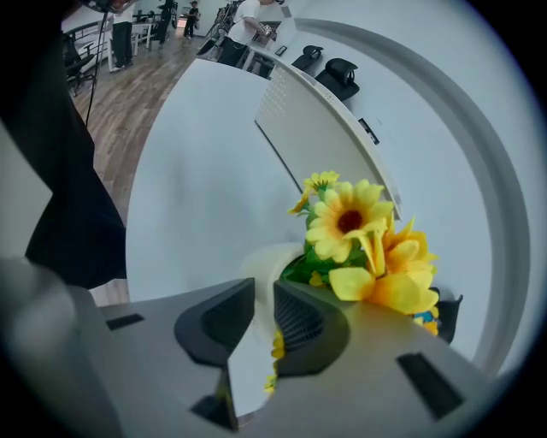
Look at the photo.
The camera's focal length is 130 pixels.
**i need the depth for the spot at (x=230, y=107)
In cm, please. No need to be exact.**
22

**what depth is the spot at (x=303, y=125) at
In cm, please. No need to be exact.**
17

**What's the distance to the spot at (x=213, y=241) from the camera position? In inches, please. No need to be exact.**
6

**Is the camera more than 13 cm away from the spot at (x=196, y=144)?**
Yes

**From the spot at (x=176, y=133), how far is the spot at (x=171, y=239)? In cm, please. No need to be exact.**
17

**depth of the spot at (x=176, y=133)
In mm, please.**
161

